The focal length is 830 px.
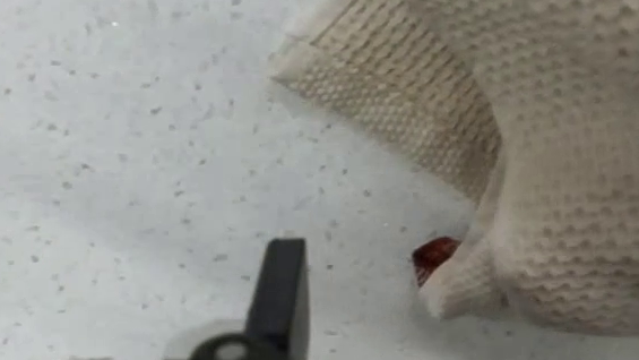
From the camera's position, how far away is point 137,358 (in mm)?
320

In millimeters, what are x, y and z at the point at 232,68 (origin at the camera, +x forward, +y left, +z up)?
(258, 27, 35)

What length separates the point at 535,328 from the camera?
305mm

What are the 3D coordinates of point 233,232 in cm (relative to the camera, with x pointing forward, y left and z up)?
(28.9, 2.9, -1.8)

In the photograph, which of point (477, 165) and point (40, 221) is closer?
point (477, 165)

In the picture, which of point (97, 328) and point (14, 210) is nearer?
point (14, 210)

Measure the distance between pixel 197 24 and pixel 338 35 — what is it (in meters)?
0.043

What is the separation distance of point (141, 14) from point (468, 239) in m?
0.124

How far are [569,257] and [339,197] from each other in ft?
0.357

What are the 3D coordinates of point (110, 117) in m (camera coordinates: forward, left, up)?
(0.269, 0.066, 0.020)

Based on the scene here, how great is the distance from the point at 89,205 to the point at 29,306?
52 millimetres

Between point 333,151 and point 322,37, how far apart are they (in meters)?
0.042

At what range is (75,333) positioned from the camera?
31.5 centimetres

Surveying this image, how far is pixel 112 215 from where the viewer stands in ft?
0.944

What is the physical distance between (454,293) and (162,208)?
103 millimetres

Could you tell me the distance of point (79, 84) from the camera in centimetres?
26.4

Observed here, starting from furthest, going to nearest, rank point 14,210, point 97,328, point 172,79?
point 97,328, point 14,210, point 172,79

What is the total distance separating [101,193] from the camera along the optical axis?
0.930 ft

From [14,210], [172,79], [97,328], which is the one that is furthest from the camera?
[97,328]

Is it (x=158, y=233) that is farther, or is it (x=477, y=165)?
(x=158, y=233)

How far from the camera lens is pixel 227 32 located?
25.2cm

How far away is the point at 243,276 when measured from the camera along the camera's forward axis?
0.299 meters

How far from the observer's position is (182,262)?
0.972 ft
